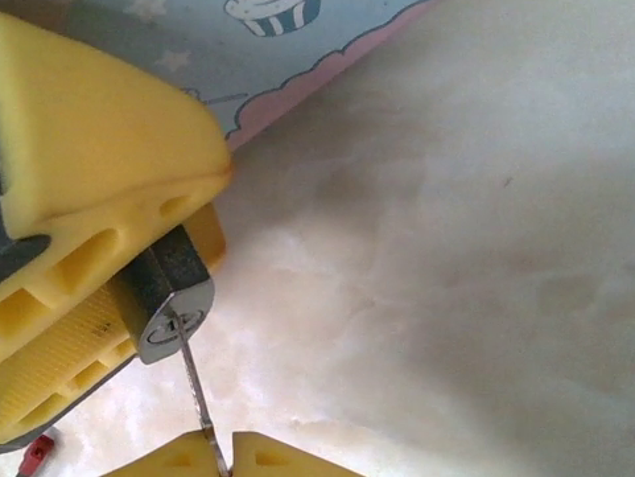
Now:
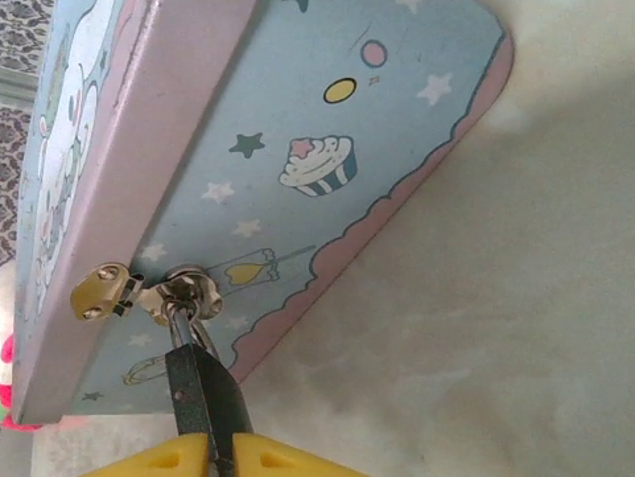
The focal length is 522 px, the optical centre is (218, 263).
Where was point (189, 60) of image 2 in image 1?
out of view
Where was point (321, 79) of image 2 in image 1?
out of view
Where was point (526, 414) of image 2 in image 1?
[394, 189]
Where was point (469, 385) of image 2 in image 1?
[351, 168]
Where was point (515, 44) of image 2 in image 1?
out of view
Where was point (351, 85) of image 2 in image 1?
out of view
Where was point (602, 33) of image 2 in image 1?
out of view
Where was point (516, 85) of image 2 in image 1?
out of view
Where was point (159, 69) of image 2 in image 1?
out of view
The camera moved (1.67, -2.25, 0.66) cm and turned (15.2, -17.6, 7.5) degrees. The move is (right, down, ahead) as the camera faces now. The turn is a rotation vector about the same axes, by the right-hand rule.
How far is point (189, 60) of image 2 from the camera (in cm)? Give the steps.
Same point in image 1: out of view, so can't triangulate
Depth ≈ 8.2 cm
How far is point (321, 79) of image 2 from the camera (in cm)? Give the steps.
Same point in image 1: out of view, so can't triangulate
Depth ≈ 9.2 cm
